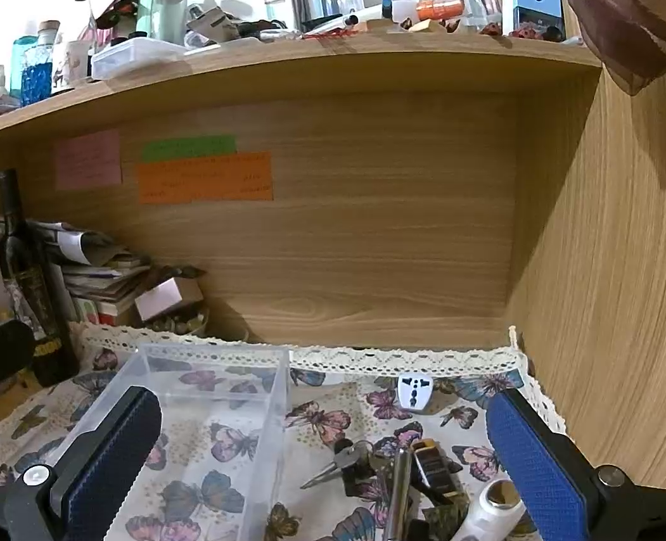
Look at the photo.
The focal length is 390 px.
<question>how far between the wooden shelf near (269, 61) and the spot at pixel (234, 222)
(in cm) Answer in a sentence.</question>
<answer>The straight-line distance between the wooden shelf near (269, 61) and the spot at pixel (234, 222) is 27.3cm.</answer>
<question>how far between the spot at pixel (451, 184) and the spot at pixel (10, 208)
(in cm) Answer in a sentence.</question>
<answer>The straight-line distance between the spot at pixel (451, 184) and the spot at pixel (10, 208) is 52.2cm.</answer>
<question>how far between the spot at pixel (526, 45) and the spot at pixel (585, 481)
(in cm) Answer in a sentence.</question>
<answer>The straight-line distance between the spot at pixel (526, 45) and the spot at pixel (585, 481) is 26.1cm.</answer>
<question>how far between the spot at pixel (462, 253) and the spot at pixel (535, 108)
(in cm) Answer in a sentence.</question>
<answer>The straight-line distance between the spot at pixel (462, 253) and the spot at pixel (535, 108) is 19.7cm.</answer>
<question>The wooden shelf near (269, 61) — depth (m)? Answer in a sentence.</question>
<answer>Along the camera's viewing axis, the wooden shelf near (269, 61) is 0.239m out.</answer>
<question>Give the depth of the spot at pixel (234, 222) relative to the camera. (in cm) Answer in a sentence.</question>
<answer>The distance between the lens and the spot at pixel (234, 222) is 48.7cm.</answer>
